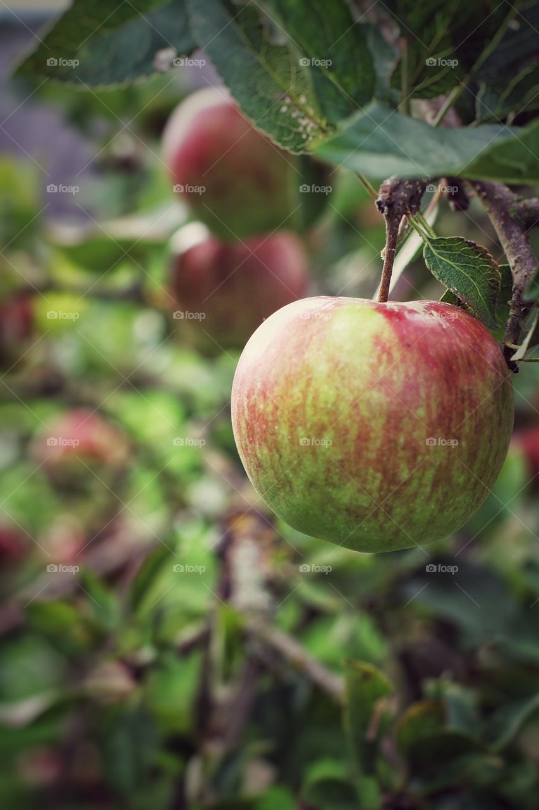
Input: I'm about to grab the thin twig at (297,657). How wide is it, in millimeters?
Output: My estimate is 10 mm.
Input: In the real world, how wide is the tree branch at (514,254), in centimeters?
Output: Roughly 0.8 cm.
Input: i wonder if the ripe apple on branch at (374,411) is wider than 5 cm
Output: Yes.
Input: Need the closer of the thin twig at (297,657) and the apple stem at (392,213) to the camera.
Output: Looks like the apple stem.
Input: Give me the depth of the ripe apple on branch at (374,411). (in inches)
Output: 12.8 in or so.
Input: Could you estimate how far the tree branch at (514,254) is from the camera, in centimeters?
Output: Estimated at 34.0 cm.
